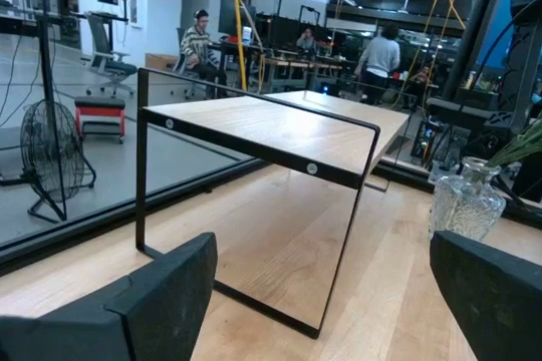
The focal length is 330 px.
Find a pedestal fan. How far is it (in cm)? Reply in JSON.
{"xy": [54, 161], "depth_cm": 155.9}
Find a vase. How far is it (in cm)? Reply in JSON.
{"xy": [467, 209], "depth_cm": 39.3}
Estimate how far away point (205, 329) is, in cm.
25.6
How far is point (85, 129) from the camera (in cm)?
255.7
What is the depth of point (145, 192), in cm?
31.4
